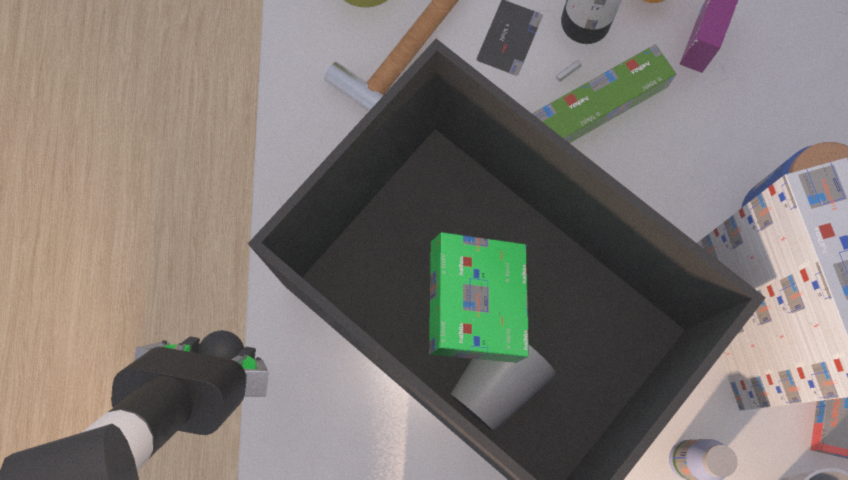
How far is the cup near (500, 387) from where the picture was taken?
93.1 centimetres
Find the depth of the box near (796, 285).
78.2 centimetres
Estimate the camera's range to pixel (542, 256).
103.9 centimetres
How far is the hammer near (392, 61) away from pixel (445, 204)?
17.8 centimetres
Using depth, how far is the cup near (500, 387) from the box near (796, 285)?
30.3 centimetres
